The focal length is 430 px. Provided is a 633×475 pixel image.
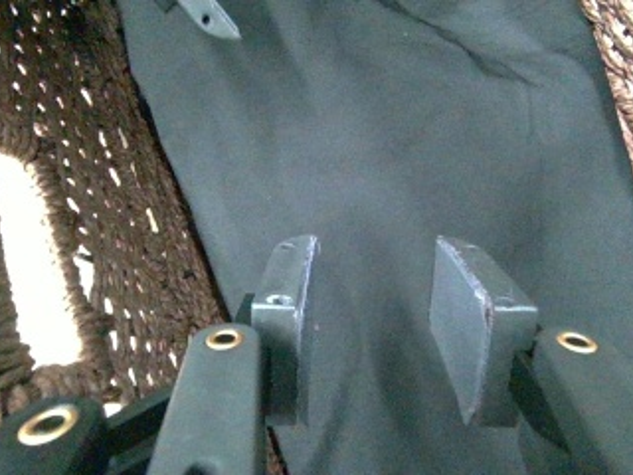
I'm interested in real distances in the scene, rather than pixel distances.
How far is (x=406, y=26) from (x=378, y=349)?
12.6 cm

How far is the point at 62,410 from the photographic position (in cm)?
5.7

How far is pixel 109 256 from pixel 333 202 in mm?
94

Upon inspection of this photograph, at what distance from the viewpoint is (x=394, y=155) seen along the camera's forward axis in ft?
0.509

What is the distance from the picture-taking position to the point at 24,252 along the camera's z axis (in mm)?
140

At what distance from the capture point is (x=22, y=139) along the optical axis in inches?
6.14

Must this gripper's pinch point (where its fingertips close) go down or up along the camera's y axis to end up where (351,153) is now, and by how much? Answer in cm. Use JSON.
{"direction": "up", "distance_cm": 3.8}

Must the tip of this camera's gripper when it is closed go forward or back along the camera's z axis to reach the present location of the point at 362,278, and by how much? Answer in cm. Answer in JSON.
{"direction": "forward", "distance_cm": 4.1}

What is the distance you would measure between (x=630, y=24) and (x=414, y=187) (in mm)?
139

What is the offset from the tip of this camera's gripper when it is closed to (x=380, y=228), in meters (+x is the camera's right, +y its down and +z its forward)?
(0.010, -0.010, 0.039)

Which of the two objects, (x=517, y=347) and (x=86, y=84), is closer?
(x=517, y=347)

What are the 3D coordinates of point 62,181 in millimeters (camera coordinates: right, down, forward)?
(-99, -22, 171)

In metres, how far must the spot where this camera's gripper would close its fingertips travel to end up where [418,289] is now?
0.039

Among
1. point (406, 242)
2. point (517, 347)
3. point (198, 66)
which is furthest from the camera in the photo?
point (198, 66)

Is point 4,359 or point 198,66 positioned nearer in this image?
point 4,359

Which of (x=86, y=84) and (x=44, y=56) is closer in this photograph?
(x=44, y=56)

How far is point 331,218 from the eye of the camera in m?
0.161

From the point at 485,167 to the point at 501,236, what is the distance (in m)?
0.025

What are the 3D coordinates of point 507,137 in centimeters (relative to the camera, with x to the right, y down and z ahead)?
(6.9, -3.6, 15.2)

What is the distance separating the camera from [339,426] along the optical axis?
0.155 m

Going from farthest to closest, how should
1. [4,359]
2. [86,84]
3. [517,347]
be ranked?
[86,84]
[4,359]
[517,347]

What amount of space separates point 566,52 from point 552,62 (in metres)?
0.012

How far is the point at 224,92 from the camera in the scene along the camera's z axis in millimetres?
194

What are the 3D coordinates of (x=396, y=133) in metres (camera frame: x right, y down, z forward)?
(0.030, -0.038, 0.157)

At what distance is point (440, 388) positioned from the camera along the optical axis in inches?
4.91

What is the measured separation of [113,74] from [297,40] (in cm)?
12.5

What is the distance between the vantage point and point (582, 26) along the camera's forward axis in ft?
0.642
